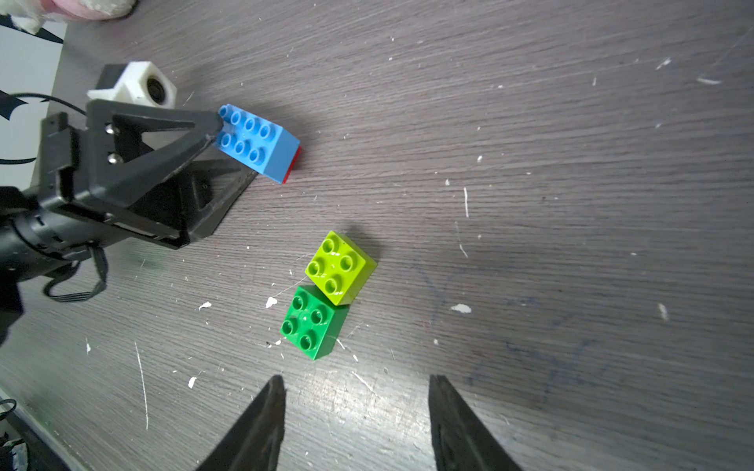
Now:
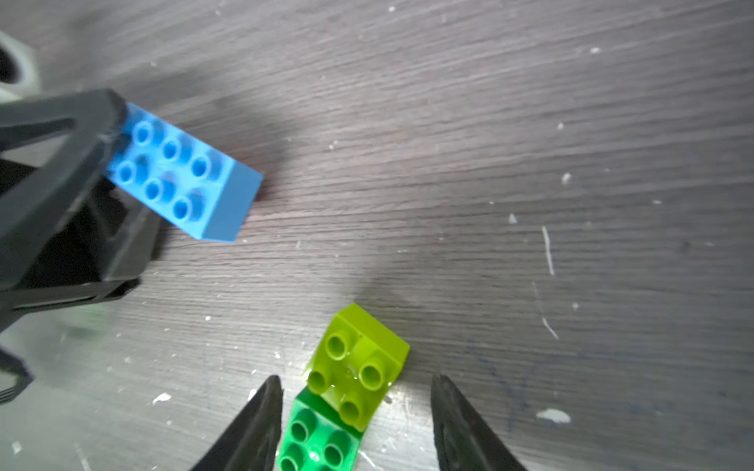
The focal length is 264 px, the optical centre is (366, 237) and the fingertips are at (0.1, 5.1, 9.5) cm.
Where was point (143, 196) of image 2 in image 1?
[234, 152]
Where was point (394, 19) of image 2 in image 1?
[391, 64]
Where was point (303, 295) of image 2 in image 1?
[313, 231]
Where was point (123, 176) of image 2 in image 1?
[224, 142]
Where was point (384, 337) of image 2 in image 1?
[359, 251]
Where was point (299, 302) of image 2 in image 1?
[310, 236]
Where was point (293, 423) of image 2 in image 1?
[294, 298]
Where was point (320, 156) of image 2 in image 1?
[337, 142]
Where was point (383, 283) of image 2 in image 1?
[365, 223]
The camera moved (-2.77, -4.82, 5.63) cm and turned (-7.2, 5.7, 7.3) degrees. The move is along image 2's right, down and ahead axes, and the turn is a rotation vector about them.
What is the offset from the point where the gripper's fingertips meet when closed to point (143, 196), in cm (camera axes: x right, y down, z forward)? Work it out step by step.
Same point in image 1: (234, 152)
Lens distortion: small, but non-square pixels can throw off triangulation
Depth ≈ 10.1 cm
Right of the camera = (x − centre x) × depth / focal length = (143 − 366) × 10.1 / 264 = -8.5 cm
Down from the camera = (y − centre y) × depth / focal length = (196 − 237) × 10.1 / 264 = -1.6 cm
Offset = (right, down, depth) − fingertips = (-8.5, -1.6, 10.1) − (0.1, 5.1, 9.5) = (-8.6, -6.7, 0.6) cm
Is that point where the fingertips would close? no
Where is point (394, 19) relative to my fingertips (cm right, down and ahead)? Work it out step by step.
Same point in image 1: (391, 64)
Lens distortion: small
Without the rotation = (391, 64) rotated by (7.2, -5.7, -7.3) degrees = (339, 12)
Parallax in x = 339 − 394 = -55 px
Pixels from centre = 339 − 366 = -27 px
Depth = (focal length × move right − pixels from centre × move ahead) / parallax = (264 × (-2.77) − (-27) × 5.63) / (-55) = (-731.28 − (-152.01)) / (-55) = -579.27 / (-55) = 10.5 cm
Right of the camera ≈ 1.1 cm
Down from the camera ≈ -8.1 cm
Offset = (right, down, depth) − fingertips = (1.1, -8.1, 10.5) − (0.1, 5.1, 9.5) = (1.0, -13.2, 1.0) cm
Is that point where the fingertips would close? no
